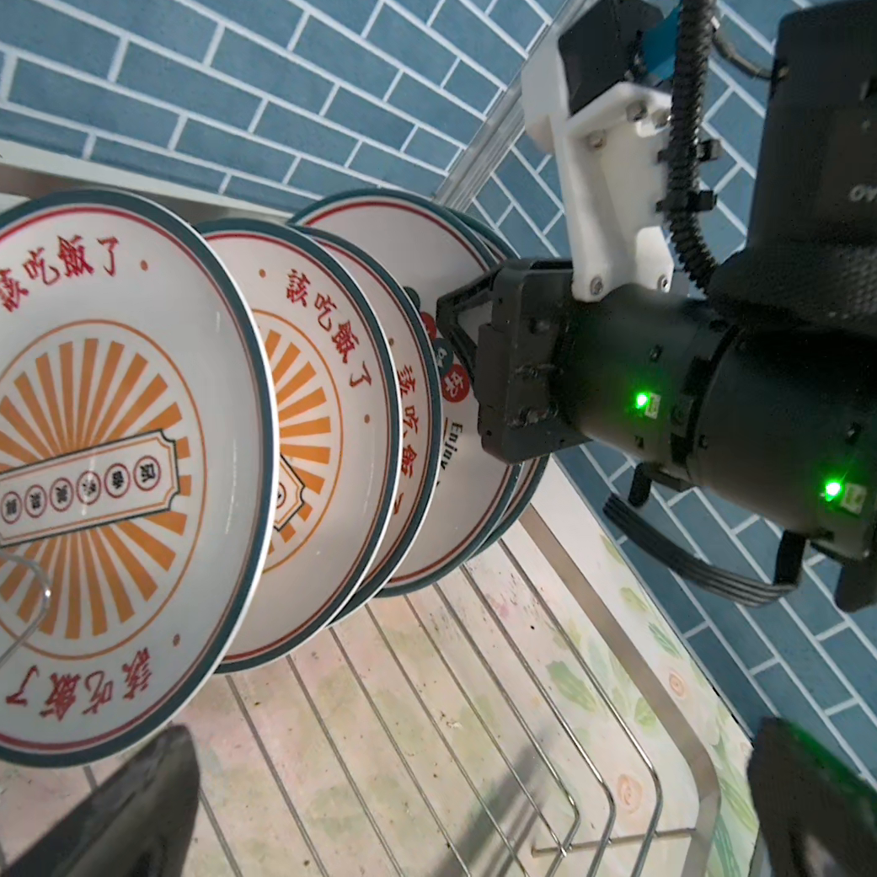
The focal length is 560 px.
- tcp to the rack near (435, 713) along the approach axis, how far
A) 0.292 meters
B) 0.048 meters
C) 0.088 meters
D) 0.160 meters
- D)
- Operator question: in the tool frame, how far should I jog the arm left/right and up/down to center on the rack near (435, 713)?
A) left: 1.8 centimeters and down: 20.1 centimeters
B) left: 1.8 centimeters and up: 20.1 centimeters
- A)
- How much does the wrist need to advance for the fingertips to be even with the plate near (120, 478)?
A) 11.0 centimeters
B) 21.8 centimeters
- A)
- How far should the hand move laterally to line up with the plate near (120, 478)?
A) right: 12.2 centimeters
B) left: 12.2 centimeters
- B)
